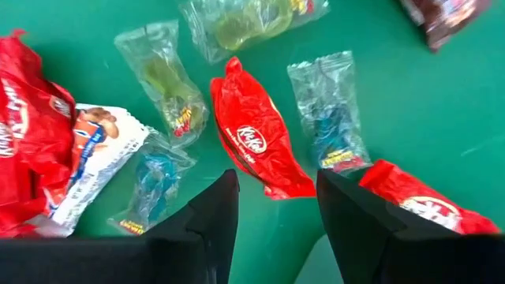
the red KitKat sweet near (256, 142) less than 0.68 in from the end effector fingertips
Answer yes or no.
no

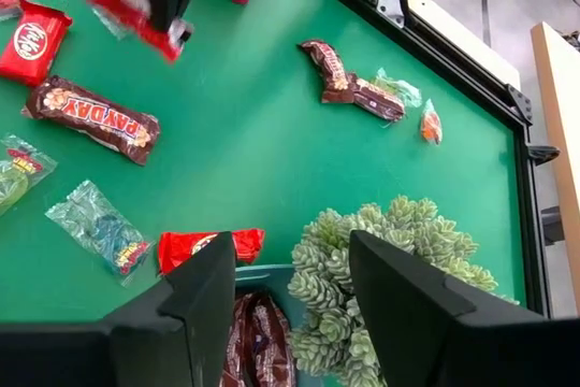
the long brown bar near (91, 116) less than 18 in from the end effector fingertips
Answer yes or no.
yes

